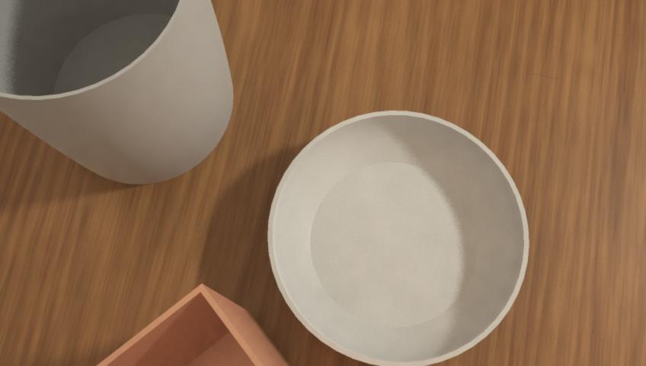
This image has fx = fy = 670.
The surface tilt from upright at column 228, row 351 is 90 degrees.
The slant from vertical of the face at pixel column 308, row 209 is 58 degrees.
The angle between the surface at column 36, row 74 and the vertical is 3 degrees.
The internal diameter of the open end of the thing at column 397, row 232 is 9cm.
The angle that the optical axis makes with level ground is 75 degrees.
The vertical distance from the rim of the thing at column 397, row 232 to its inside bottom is 2cm.
